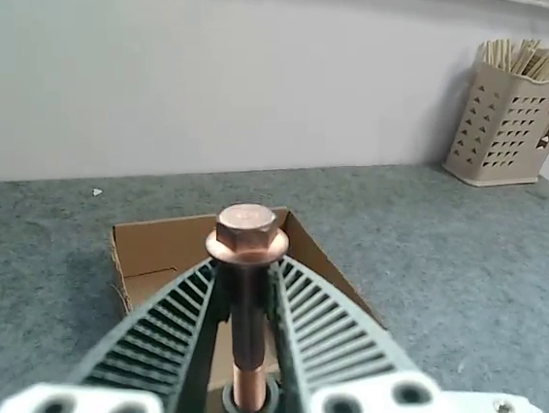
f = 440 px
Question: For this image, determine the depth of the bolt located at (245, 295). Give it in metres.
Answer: about 0.112 metres

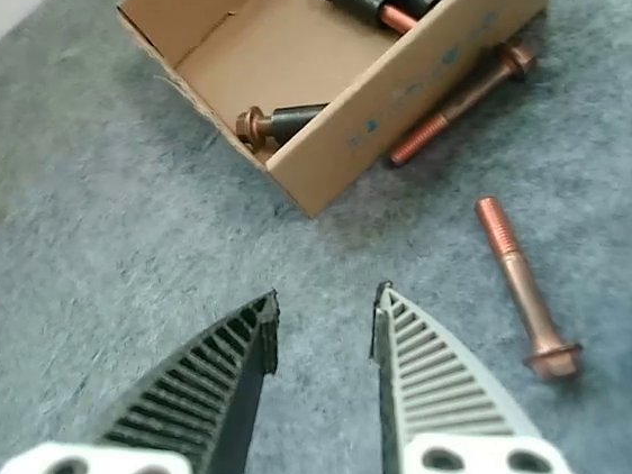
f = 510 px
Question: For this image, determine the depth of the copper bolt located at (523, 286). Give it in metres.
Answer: about 0.189 metres

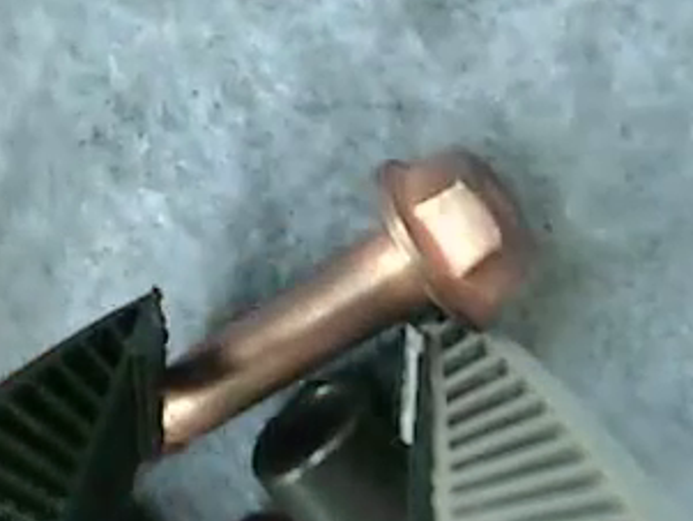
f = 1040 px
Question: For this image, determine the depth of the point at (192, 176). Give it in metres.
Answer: about 0.120 metres

